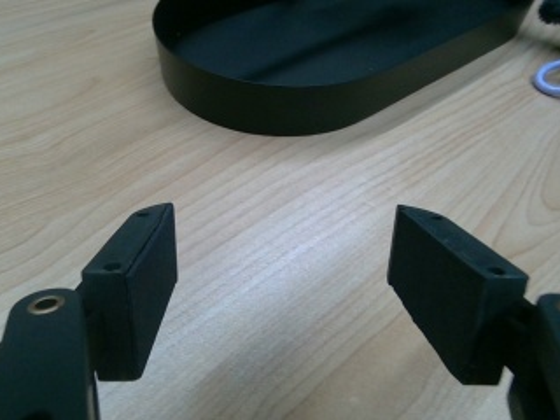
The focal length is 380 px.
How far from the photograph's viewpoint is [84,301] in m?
0.066

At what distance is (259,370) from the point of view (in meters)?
0.127

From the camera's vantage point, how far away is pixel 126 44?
0.254 metres

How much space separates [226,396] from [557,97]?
25.4 cm

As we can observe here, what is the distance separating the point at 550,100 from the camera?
0.240 meters

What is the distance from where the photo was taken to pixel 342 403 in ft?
0.404

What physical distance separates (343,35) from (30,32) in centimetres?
22.5

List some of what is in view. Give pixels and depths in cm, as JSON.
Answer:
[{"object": "tray", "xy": [329, 60], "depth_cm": 25.0}]

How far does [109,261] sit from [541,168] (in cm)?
21.1

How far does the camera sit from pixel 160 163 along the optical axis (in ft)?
0.605

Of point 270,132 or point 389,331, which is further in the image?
point 270,132

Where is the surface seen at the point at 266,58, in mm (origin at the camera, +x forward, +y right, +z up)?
(247, -9, 98)

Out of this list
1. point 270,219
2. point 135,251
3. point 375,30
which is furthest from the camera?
point 375,30

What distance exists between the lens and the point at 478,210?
0.179 metres

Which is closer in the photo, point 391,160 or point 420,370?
point 420,370

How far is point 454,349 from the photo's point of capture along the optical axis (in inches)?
3.10

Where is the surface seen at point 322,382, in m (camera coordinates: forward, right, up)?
(0.127, 0.014, -0.057)

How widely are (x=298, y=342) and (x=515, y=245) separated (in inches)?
4.08
